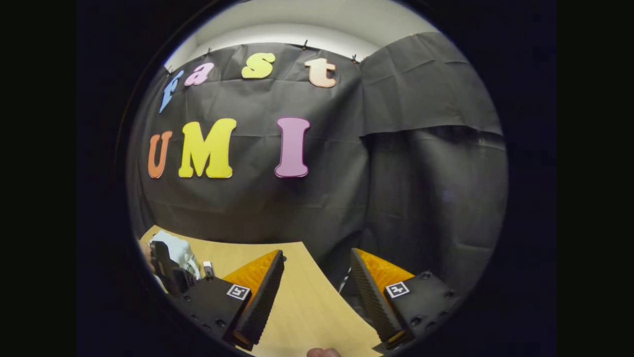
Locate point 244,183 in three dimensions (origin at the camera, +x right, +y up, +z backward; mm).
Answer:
(-333, -20, -702)

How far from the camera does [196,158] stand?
616mm

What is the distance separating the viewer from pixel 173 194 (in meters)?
0.57

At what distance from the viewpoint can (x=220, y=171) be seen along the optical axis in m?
0.66

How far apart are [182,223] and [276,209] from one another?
1.712 ft

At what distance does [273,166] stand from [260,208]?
228 mm

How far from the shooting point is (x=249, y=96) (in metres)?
0.69

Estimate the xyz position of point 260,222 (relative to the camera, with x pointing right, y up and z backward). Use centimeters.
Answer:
(-27.5, -23.4, -73.5)

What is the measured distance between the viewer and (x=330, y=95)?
0.82 m

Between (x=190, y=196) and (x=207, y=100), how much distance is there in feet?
1.80

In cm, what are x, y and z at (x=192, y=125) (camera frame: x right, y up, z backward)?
(-60.1, 31.6, -59.1)

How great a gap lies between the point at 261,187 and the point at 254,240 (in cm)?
31.2

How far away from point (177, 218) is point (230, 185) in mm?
365

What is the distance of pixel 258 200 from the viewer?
0.73 m

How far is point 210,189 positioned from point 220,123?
1.171 feet

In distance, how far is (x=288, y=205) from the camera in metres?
0.78

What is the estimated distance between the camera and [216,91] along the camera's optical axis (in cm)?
61.7

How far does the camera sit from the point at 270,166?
2.434 ft
